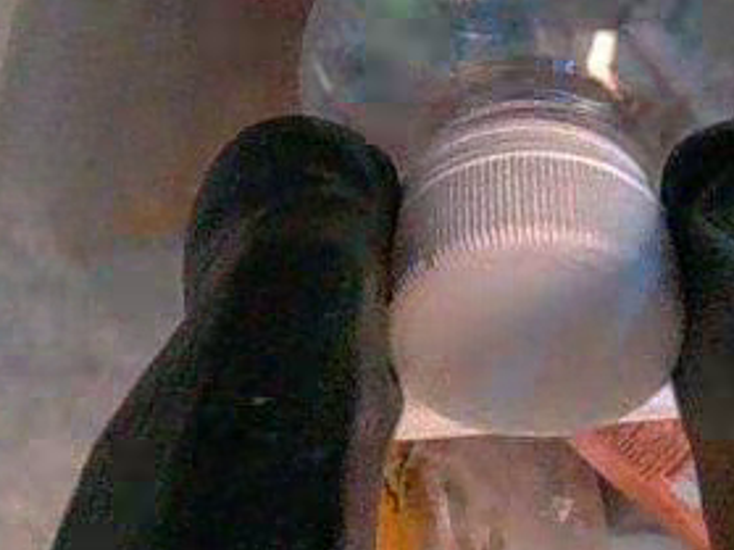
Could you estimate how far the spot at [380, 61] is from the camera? ~128 mm
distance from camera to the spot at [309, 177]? ~91 mm
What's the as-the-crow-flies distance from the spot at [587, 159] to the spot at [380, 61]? ~42 mm
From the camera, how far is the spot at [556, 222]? ~88 mm
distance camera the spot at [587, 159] ~93 mm
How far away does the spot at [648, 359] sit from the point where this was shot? ~92 mm
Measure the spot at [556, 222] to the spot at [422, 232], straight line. ~12 mm
